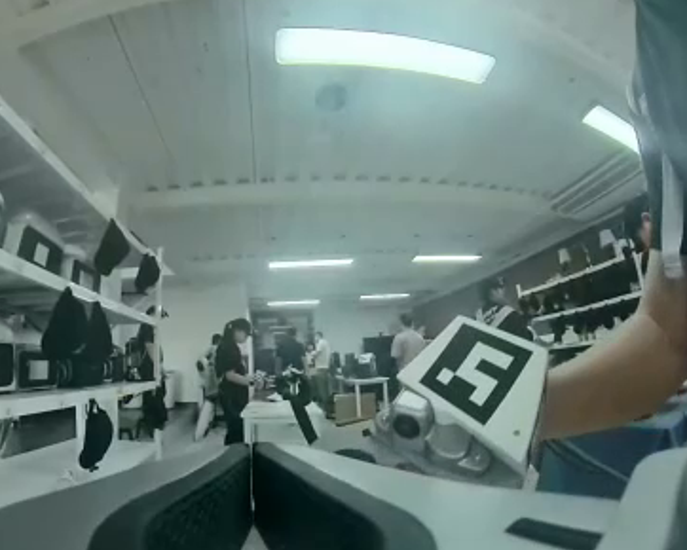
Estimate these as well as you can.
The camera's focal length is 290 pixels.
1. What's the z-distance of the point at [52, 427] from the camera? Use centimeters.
187.9 cm
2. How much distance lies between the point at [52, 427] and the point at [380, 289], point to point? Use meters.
5.435 m
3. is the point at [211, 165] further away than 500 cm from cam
no
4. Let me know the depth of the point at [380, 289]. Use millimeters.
5307 mm
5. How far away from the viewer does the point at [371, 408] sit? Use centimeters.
463.8 cm
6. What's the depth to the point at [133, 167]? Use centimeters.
202.1 cm
